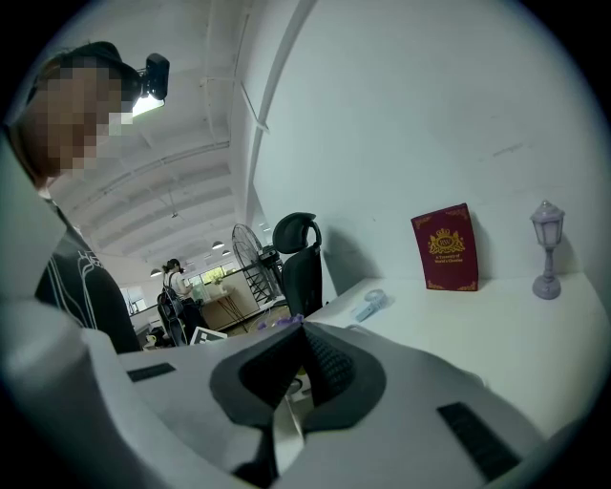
The spot at column 354, row 347 is less than 1 inch from camera, true?
a: Yes
b: No
b
The spot at column 214, row 308 is less than 40 inches from camera, true?
a: No
b: Yes
a
The spot at column 394, row 294 is less than 30 inches from camera, true?
a: Yes
b: No
a
The spot at column 184, row 201 is less than 200 inches from camera, true?
a: No
b: Yes
b
The spot at column 390, row 170 is less than 22 inches from camera, true?
a: No
b: Yes
b
The spot at column 311, row 178 is less than 63 inches from camera, true?
a: No
b: Yes
b
how far is it the spot at column 184, row 201 to the spot at column 390, row 170
a: 168.3 inches
b: 88.1 inches
a
How far away does the spot at column 284, row 146 sit from the point where this was shot?
a: 107.3 inches
b: 59.9 inches
c: 33.4 inches
c
